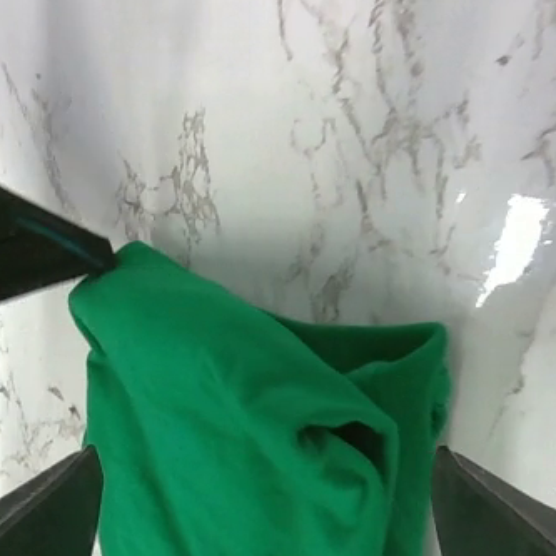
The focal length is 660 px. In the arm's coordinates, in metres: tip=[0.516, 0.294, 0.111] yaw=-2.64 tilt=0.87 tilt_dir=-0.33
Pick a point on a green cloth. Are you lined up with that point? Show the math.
Green cloth: pixel (266, 441)
Spot straight below the gripper: (374, 412)
Offset right in the image: about -0.029 m
Offset up in the image: about -0.011 m
Image right, in the arm's axes = (cos(yaw), sin(yaw)) = (cos(-2.64), sin(-2.64)) = (-0.877, -0.481)
Image up, in the arm's axes = (-sin(yaw), cos(yaw)) = (0.481, -0.877)
Move = offset right * image right + offset up * image up = -0.029 * (-0.877, -0.481) + (-0.011) * (0.481, -0.877) = (0.020, 0.024) m
Target = tip + move = (0.516, 0.294) + (0.020, 0.024) = (0.536, 0.318) m
Distance to move = sqrt(0.020^2 + 0.024^2) = 0.031 m
Lined up (within 0.02 m)? 0.031 >= 0.02, so no
